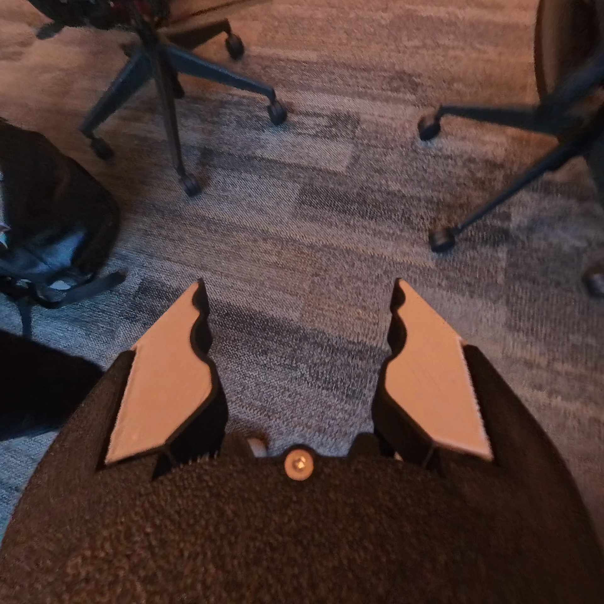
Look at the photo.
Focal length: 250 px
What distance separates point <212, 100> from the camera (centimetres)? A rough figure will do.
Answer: 94 centimetres or so.
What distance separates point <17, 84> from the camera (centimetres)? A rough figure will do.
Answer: 106 centimetres or so.
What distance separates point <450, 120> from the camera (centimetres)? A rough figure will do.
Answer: 82 centimetres or so.
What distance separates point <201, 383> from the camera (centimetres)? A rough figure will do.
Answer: 7 centimetres or so.
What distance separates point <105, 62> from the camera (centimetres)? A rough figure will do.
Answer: 105 centimetres or so.
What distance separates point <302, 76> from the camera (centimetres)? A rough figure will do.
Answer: 93 centimetres or so.
